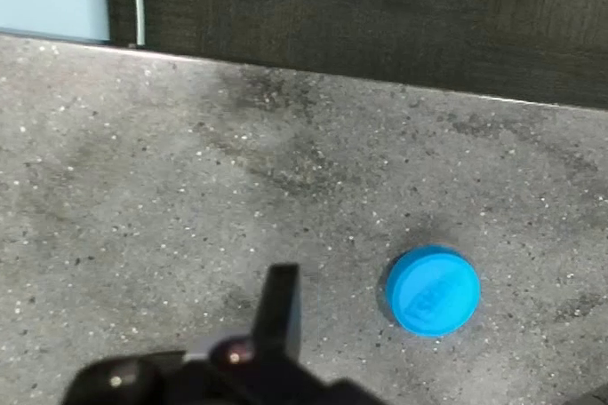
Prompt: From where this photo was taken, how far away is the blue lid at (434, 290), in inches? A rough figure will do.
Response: around 20 in

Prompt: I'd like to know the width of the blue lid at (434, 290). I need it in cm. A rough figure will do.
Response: around 8 cm

